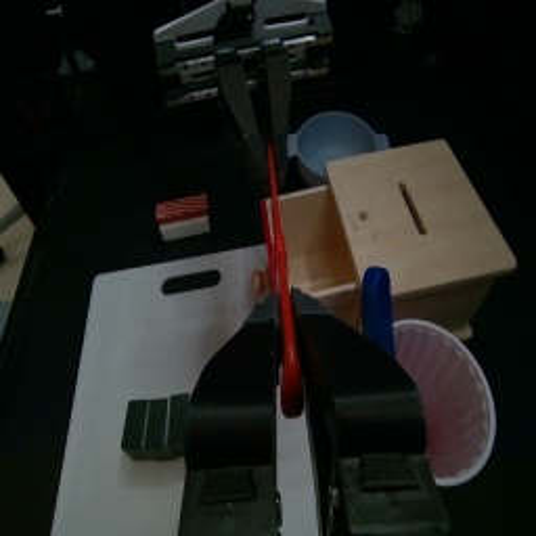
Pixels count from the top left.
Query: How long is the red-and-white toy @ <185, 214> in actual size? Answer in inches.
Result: 2.8 in.
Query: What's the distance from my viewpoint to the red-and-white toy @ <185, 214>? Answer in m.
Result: It's roughly 0.474 m from the lens.
